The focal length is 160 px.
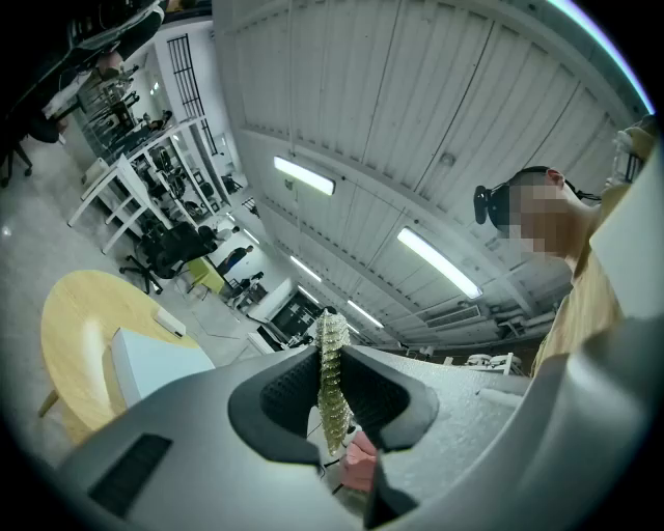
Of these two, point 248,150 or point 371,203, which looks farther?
point 248,150

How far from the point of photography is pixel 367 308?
16.343 ft

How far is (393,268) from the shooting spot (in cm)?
286.6

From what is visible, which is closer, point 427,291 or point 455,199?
point 455,199

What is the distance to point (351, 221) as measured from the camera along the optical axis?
2736mm

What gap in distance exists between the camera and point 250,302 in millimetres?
5608

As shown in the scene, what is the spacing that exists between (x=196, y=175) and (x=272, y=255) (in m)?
4.336

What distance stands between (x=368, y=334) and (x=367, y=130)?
6267 mm

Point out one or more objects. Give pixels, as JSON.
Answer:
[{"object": "pale slab", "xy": [150, 362]}, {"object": "cloth", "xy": [332, 406]}]

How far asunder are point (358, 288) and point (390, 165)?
332.7cm

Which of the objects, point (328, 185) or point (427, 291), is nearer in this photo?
point (328, 185)

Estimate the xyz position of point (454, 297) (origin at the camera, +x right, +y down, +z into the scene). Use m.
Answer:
(2.125, 0.496, 2.283)

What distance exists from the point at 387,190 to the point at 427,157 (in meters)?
0.574

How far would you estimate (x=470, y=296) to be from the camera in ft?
5.222

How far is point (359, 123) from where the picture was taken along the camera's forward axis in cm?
142.7

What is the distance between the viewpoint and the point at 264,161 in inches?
116.50

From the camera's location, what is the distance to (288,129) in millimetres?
2001

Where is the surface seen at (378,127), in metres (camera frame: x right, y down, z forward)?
(0.513, -1.546, 1.343)
